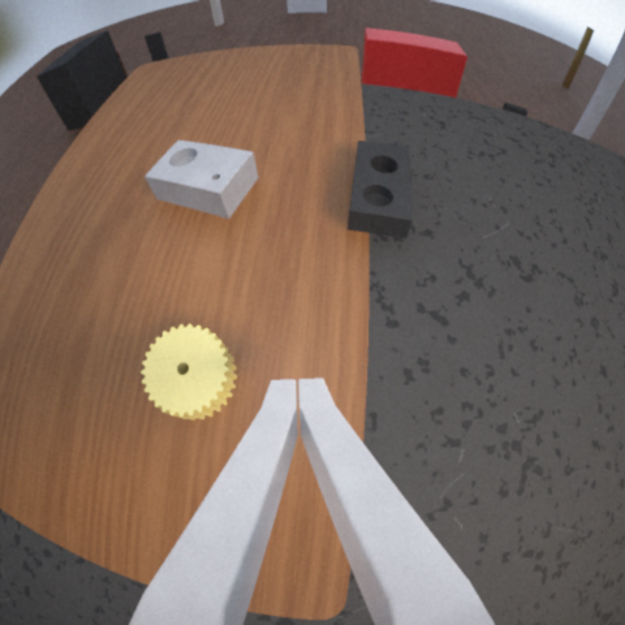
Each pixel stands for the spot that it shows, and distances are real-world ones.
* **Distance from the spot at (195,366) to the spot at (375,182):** 15 centimetres
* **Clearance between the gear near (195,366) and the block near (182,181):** 8 centimetres
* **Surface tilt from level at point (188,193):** 90°
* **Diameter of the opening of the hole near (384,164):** 2 centimetres
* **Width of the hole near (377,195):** 2 centimetres
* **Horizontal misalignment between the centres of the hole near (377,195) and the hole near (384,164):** 3 centimetres
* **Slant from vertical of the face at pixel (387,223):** 1°
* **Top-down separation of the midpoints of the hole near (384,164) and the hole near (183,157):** 14 centimetres
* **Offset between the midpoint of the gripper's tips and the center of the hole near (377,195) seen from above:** 13 centimetres
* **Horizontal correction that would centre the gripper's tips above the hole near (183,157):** 18 centimetres
